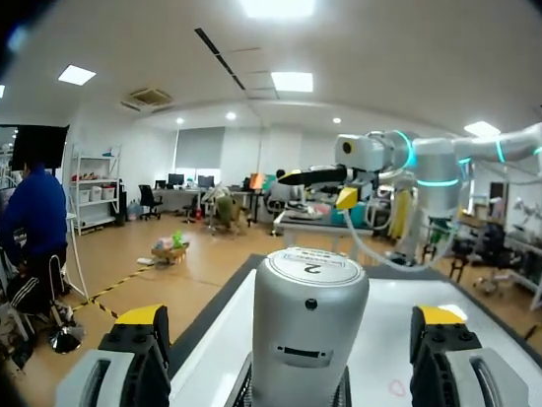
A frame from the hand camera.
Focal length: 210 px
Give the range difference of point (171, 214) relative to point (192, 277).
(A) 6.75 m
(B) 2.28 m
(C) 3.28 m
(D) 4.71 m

C

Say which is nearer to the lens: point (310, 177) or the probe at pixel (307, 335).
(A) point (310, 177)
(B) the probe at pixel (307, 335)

B

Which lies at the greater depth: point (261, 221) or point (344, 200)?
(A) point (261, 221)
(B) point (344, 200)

A

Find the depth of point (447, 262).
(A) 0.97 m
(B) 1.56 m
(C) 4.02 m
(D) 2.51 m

D

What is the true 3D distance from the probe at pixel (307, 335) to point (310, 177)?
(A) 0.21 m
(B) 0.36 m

B

